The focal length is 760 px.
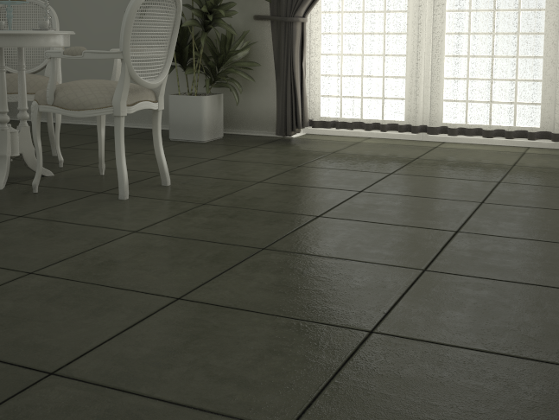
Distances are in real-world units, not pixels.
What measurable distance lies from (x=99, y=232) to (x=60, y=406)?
4.95ft

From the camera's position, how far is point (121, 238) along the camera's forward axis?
305cm

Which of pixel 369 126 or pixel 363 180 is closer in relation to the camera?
pixel 363 180

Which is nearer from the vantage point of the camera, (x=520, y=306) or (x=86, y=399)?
(x=86, y=399)

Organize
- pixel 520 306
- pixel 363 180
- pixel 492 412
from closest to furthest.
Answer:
pixel 492 412
pixel 520 306
pixel 363 180

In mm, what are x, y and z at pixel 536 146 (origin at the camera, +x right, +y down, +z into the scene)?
(1873, -465, 5590)

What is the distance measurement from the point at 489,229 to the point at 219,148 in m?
2.64

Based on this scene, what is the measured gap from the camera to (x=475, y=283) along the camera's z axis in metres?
2.57

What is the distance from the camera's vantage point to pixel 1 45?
12.3 ft

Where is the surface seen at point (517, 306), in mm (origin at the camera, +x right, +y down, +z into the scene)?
(714, 285, 2357)

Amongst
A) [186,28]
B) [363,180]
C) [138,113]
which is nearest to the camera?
[363,180]

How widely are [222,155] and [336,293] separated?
9.35 feet

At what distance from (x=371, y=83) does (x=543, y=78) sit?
1.20 metres

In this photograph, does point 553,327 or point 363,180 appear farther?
point 363,180

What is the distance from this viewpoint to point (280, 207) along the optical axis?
362 cm

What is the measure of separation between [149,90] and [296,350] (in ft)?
7.45

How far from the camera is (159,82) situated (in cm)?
385

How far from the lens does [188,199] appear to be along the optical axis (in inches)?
149

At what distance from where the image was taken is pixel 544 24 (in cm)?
513

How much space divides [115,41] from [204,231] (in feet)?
12.9

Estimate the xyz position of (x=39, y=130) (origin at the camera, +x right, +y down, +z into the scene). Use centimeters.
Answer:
(-123, -41, 384)

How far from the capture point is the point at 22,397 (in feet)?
5.74

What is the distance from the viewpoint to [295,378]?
73.1 inches
